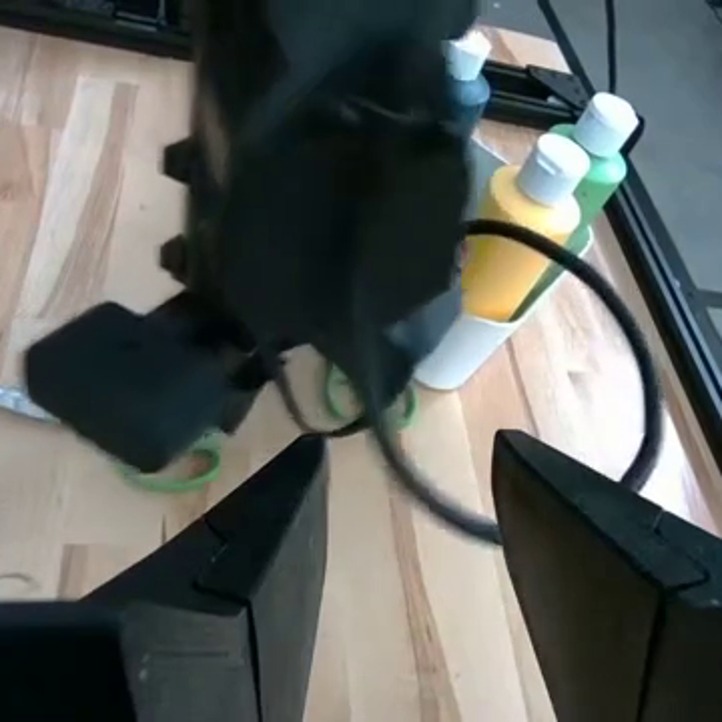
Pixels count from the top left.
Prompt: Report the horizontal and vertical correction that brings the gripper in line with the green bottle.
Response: 116 mm to the right, 49 mm up

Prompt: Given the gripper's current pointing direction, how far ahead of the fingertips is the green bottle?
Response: Approx. 267 mm

